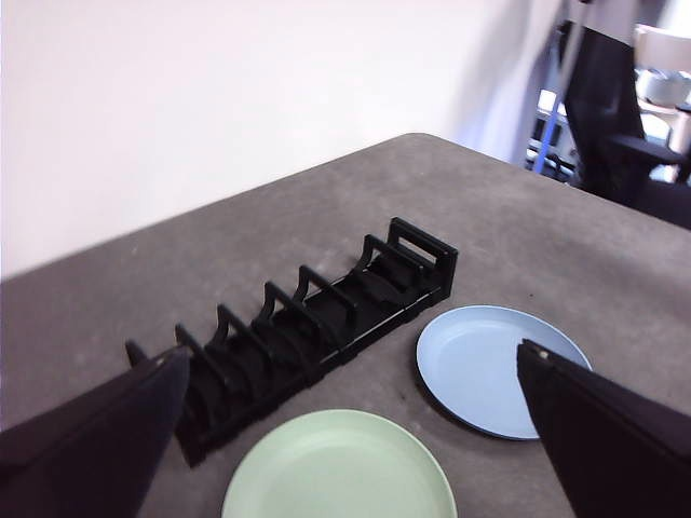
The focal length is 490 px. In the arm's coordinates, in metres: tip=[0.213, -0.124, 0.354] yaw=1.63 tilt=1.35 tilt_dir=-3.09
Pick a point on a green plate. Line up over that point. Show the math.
Green plate: at (329, 463)
Where the gripper would land: below the picture
Offset right in the picture ≈ -0.014 m
Offset up in the picture ≈ 0.196 m
Picture right, in the arm's axes = (cos(yaw), sin(yaw)) = (cos(1.63), sin(1.63)) = (-0.059, 0.998)
Picture up, in the arm's axes = (-sin(yaw), cos(yaw)) = (-0.998, -0.059)
Move = offset right × picture right + offset up × picture up = -0.014 × (-0.059, 0.998) + 0.196 × (-0.998, -0.059) = (-0.195, -0.026) m
Goal = tip + move = (0.213, -0.124) + (-0.195, -0.026) = (0.018, -0.150) m
Length of the move = √((-0.195)² + (-0.026)²) = 0.197 m
Lined up already (within 0.02 m)? 0.197 ≥ 0.02, so no
